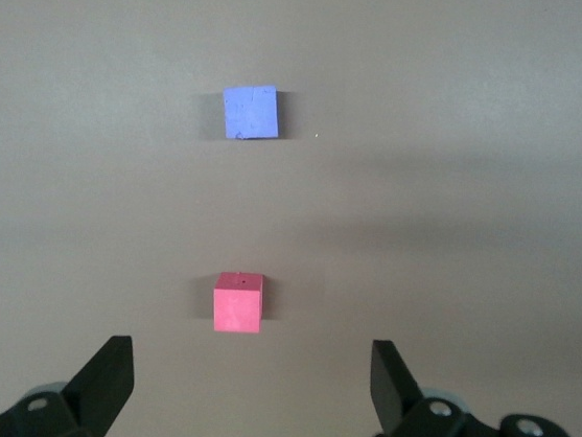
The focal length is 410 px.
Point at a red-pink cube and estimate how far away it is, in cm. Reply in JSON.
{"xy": [239, 302], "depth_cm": 52.2}
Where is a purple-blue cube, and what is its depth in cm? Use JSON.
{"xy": [252, 113], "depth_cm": 47.6}
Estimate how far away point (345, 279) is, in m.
0.57
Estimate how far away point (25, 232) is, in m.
0.57
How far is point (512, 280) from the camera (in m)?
0.57
